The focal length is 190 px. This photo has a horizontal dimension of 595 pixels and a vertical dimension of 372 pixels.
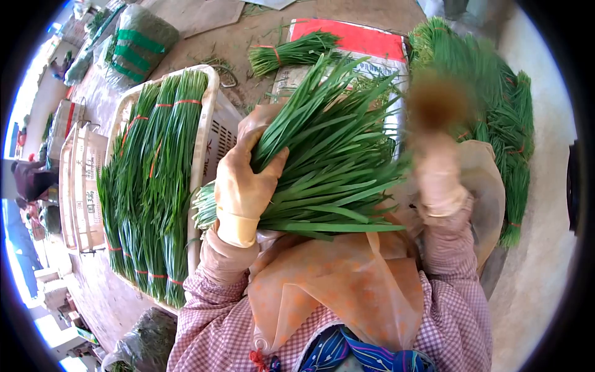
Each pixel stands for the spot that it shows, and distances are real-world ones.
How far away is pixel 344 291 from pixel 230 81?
90.2cm

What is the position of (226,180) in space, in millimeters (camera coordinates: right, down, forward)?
(-78, -9, 216)

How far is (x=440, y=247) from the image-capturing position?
0.218 m

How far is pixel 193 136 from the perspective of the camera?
0.376m

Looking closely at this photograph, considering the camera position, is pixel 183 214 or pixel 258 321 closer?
pixel 258 321

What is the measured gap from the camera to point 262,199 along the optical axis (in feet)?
0.730

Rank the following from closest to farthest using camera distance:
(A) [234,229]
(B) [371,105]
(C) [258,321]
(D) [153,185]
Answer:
(C) [258,321]
(A) [234,229]
(D) [153,185]
(B) [371,105]

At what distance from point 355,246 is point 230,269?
0.184 m

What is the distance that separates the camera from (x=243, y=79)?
738mm

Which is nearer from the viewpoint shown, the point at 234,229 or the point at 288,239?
the point at 234,229

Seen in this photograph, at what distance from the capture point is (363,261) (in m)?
0.256

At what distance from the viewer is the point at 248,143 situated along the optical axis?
22.2 cm

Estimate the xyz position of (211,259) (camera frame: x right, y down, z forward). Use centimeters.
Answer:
(-10.5, 9.2, 21.9)

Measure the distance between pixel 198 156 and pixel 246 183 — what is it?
219 millimetres

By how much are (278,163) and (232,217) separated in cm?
8.7

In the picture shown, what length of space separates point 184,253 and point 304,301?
32.3 cm

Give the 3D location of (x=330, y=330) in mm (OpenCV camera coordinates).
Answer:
(40, 146, 152)

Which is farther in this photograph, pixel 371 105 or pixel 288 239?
pixel 371 105

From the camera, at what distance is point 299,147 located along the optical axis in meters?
0.255

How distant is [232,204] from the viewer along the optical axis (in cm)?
21.5

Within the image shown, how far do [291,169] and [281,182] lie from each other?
2.4 centimetres

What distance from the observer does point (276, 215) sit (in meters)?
0.262

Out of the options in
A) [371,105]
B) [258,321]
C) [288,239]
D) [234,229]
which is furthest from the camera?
[371,105]
